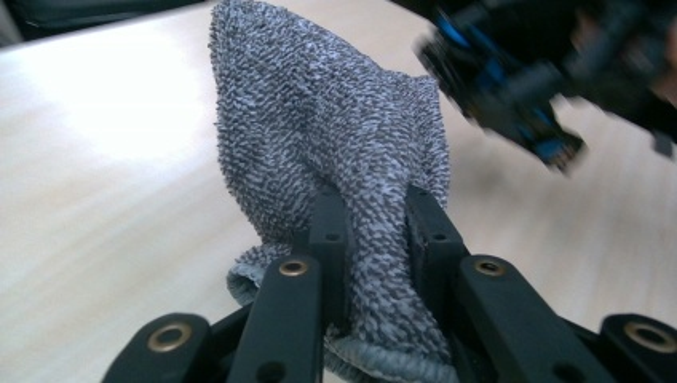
For this image, determine the depth of the spot at (x=170, y=227). Measure in millimeters. Number only. -> 224
At what distance from the camera does the spot at (x=355, y=326) appear in millimeters? Number only. -> 80
From where this photo was taken, how far away is the spot at (x=87, y=19) in millimeters? Number only. -> 825
